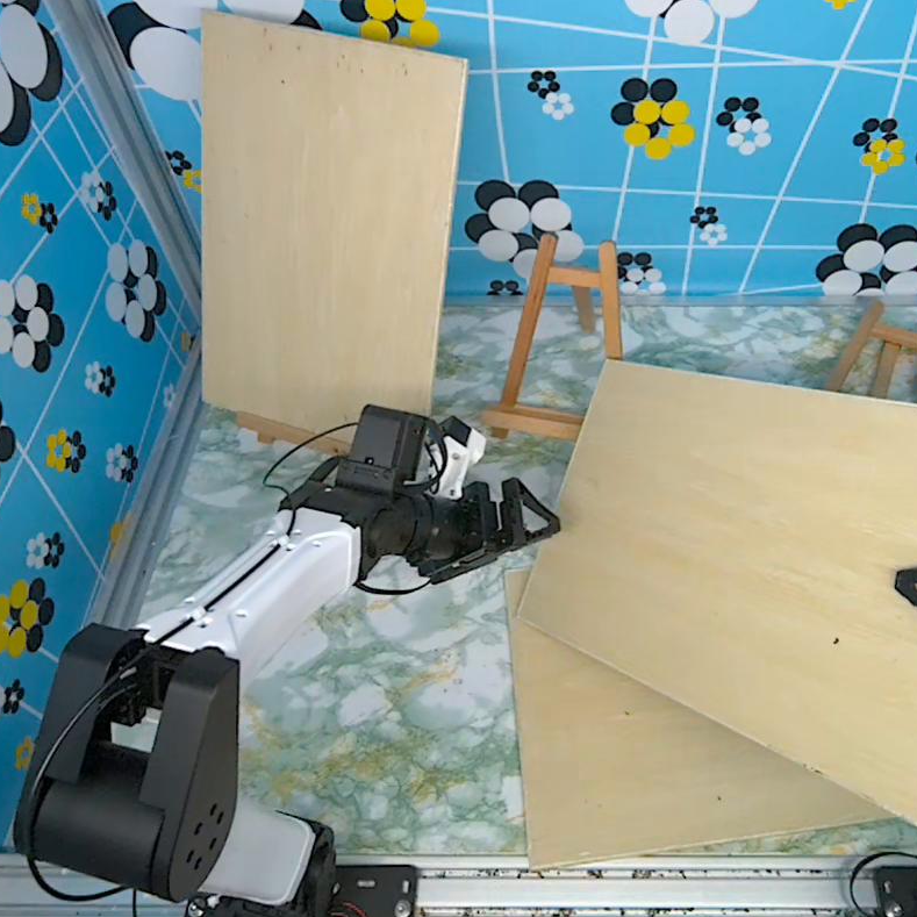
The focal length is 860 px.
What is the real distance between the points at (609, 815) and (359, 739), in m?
0.257
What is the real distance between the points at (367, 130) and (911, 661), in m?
0.686
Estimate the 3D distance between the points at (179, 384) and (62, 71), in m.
0.434
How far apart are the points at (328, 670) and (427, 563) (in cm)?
19.3
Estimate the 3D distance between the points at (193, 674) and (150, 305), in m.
0.806
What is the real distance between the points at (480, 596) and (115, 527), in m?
0.473
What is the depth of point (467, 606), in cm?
94.2
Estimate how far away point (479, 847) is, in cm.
79.0
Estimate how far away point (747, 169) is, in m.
1.113
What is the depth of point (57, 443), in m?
0.917
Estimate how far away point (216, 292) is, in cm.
98.4
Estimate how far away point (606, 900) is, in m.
0.773
